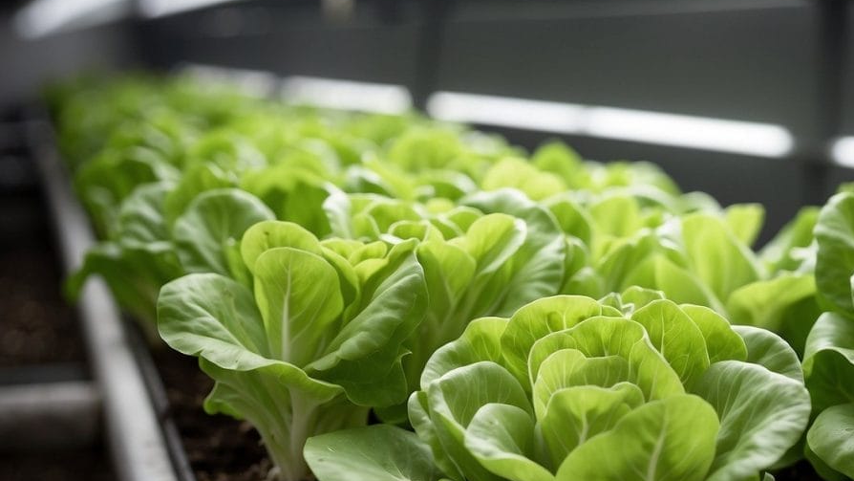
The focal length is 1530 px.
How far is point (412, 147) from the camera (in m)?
1.962
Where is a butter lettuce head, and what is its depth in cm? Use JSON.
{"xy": [298, 332], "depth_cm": 142.0}
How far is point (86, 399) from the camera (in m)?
2.028
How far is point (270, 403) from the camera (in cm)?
147.7
